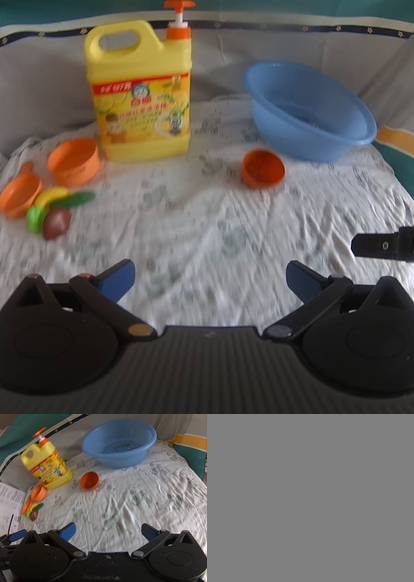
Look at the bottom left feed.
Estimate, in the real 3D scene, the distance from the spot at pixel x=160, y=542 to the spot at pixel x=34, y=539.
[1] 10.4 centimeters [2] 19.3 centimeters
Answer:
[1]
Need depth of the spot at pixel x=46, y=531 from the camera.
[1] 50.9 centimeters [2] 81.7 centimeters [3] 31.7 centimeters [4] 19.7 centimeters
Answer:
[3]
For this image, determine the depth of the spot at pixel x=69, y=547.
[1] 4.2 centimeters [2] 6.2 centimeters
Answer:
[2]
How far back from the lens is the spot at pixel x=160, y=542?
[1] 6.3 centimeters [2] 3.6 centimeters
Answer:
[1]
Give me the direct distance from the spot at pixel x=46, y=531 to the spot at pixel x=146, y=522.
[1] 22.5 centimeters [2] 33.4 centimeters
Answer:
[2]
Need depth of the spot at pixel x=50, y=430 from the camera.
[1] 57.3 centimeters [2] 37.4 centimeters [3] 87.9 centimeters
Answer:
[2]
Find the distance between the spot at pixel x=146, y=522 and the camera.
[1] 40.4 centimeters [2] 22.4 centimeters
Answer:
[2]
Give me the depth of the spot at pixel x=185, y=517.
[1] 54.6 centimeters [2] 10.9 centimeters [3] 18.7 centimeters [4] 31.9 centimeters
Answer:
[3]
